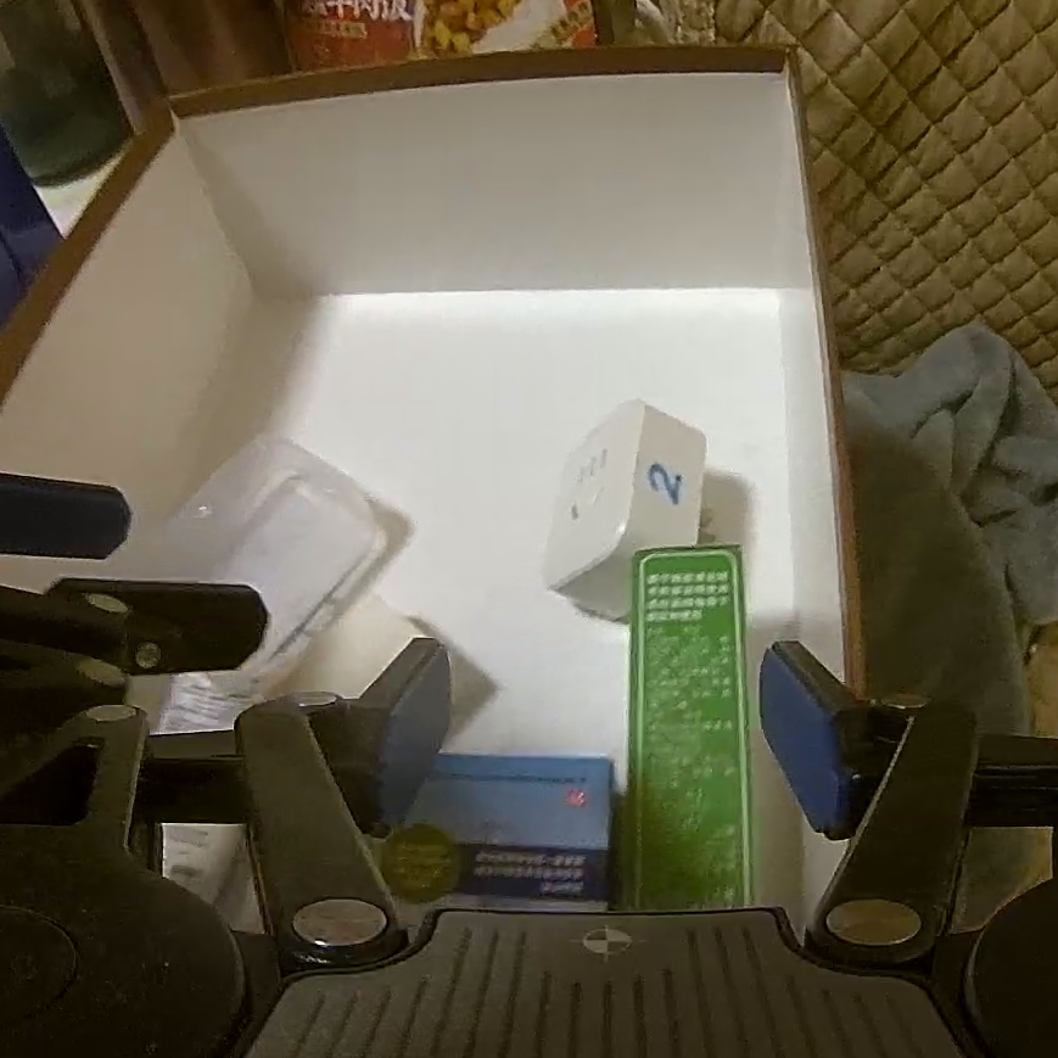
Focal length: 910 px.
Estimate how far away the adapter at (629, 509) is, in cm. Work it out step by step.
Actual size ≈ 6.7 cm
Edge pixels: (603, 618), (655, 407)
Size in pixels = √((655 - 603)² + (618 - 407)²) = 217 px
Distance from the camera = focal length × actual size / size in pixels = 910 × 6.7 / 217 = 28.1 cm
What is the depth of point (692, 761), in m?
0.207
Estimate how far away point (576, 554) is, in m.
0.273
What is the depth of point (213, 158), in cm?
33.5
